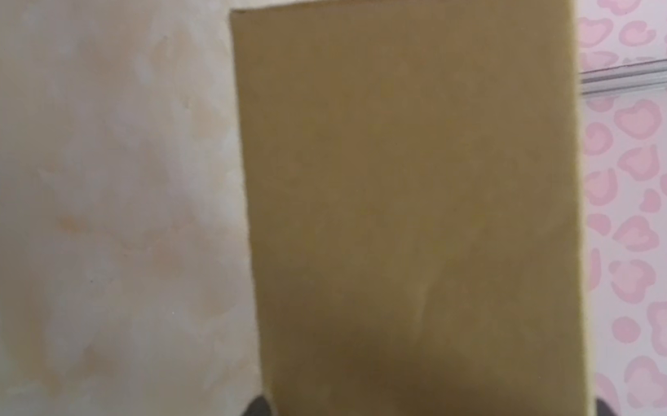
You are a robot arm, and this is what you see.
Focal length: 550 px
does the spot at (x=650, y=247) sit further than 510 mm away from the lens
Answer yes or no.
Yes.
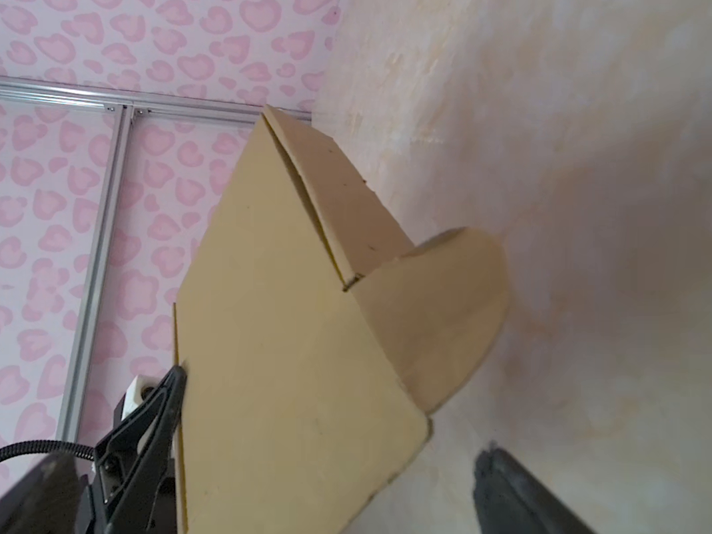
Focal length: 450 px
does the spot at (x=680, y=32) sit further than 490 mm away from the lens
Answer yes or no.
No.
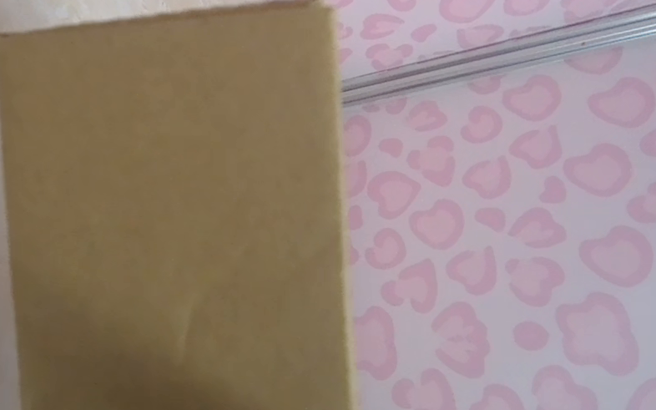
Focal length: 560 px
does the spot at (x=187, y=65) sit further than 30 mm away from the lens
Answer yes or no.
Yes.
